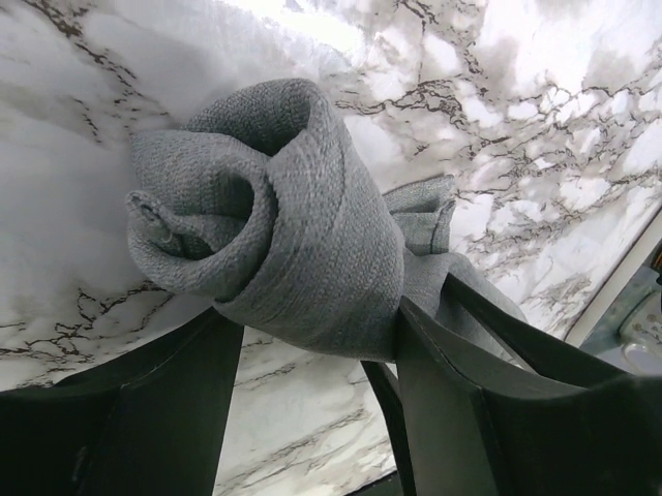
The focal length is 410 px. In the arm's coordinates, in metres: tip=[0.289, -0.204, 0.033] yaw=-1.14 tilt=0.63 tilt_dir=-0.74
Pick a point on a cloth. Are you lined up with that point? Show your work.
Cloth: at (261, 216)
Going straight down, the gripper lands at: (316, 303)
Gap right in the picture ≈ -0.024 m
Gap up in the picture ≈ 0.054 m
Picture right, in the arm's axes = (cos(yaw), sin(yaw)) = (cos(-1.14), sin(-1.14)) = (0.418, -0.909)
Picture up, in the arm's axes = (-sin(yaw), cos(yaw)) = (0.909, 0.418)
Move = gap right × picture right + gap up × picture up = -0.024 × (0.418, -0.909) + 0.054 × (0.909, 0.418) = (0.039, 0.044) m
Goal = tip + move = (0.289, -0.204) + (0.039, 0.044) = (0.328, -0.160) m
Distance to move = √(0.039² + 0.044²) = 0.059 m
Lined up (within 0.02 m)? 0.059 ≥ 0.02, so no
